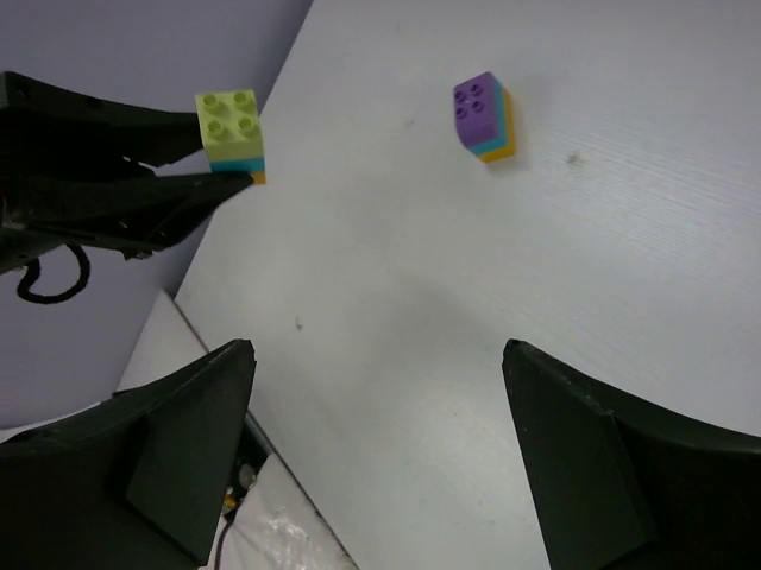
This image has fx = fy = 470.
Seen by the camera, which item is not farther right, the purple brick seen at 477,94 or the lime brick seen at 228,118? Return JSON.

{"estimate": "the lime brick"}

To have a horizontal scan of the image reach the lime brick seen at 228,118 before the purple brick seen at 477,94, should it begin at the right or left edge? Return JSON.

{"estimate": "left"}

For which would a laser rangefinder at the camera measure a shorter light flight time: the purple brick seen at 477,94 or the lime brick seen at 228,118? Return JSON.

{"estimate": "the lime brick"}

